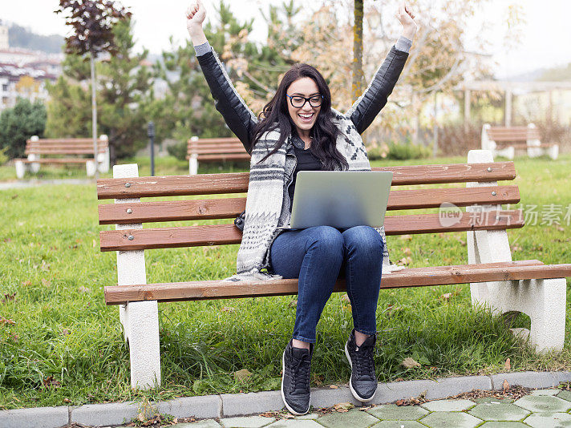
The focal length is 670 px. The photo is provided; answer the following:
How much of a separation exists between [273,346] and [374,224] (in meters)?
0.79

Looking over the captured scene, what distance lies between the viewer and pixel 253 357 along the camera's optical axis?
3.22 meters

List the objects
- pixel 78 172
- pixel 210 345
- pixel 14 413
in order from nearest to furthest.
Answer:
pixel 14 413
pixel 210 345
pixel 78 172

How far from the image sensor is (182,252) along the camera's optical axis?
5.30m

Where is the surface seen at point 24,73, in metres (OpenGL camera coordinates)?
(-11.29, 6.09, -29.02)

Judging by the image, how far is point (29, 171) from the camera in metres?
13.7

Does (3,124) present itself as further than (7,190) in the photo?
Yes

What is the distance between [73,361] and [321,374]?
1.14 m

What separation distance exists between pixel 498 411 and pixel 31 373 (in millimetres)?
2038

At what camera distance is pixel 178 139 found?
48.5 feet

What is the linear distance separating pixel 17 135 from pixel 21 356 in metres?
15.1

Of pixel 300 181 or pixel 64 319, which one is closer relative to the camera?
pixel 300 181

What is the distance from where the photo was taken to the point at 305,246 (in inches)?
115

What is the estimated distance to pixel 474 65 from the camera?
937cm

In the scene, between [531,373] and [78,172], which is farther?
[78,172]

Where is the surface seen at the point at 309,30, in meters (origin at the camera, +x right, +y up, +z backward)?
(0.33, 2.53, -9.21)

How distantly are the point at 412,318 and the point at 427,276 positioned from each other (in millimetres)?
695

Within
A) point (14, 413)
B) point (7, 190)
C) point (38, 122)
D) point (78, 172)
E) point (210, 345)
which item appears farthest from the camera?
point (38, 122)

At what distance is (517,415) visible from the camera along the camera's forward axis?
2759 millimetres

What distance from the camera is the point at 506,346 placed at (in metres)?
3.35

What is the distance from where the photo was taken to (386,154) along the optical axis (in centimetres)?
1583

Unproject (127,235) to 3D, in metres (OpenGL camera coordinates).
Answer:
(-0.74, -0.10, -3.13)

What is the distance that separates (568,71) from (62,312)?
33776 millimetres
